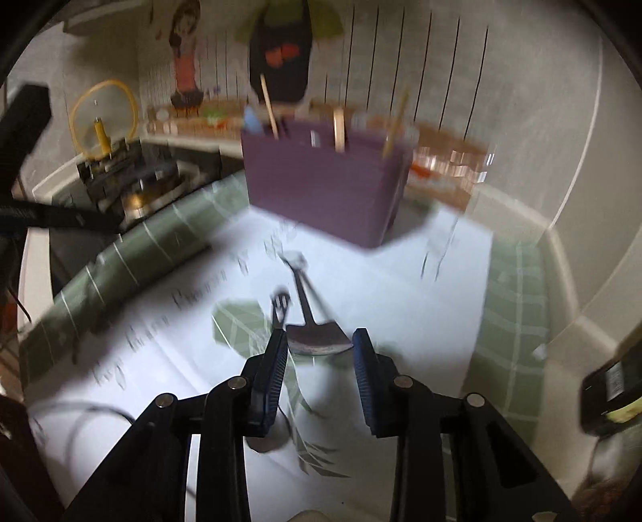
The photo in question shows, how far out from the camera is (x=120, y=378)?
0.140 metres

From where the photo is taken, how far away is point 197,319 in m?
0.191

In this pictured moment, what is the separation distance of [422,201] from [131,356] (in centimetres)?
41.4

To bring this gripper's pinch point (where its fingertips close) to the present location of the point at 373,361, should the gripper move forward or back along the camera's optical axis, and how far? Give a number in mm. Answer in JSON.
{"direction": "back", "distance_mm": 37}

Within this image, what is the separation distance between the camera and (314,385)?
16.1 centimetres

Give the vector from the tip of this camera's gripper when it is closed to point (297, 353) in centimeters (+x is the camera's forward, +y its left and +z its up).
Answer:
(4.9, 1.8, -2.4)

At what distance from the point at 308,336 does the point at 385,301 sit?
7.7cm

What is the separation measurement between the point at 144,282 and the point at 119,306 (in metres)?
0.038

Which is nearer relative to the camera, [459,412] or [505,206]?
[459,412]

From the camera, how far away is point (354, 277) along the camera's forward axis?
234mm

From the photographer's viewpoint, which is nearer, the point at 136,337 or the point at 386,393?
the point at 386,393

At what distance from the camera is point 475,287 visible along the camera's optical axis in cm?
23.3

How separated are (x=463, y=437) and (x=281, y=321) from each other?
162 mm

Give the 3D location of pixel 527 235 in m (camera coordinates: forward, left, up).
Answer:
(0.277, -0.318, 0.057)

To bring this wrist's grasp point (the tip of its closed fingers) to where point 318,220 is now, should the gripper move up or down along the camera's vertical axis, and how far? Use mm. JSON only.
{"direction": "up", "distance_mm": 93}

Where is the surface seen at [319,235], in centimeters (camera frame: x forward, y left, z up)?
(27.4, 0.0, 4.2)

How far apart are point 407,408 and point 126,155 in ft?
2.691

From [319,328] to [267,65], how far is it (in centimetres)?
50.0

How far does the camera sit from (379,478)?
0.114 meters

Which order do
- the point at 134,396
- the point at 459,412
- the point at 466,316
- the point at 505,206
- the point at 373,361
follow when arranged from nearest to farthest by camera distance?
the point at 459,412 → the point at 373,361 → the point at 134,396 → the point at 466,316 → the point at 505,206

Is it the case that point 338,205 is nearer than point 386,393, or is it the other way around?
point 386,393

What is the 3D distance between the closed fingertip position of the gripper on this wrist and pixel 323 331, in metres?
0.064

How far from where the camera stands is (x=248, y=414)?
0.067 metres

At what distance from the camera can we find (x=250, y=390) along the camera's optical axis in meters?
0.075

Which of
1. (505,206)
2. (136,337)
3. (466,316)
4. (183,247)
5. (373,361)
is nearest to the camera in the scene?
(373,361)

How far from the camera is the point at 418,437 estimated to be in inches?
2.01

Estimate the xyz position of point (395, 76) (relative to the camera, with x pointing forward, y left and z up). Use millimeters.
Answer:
(271, -113, 296)
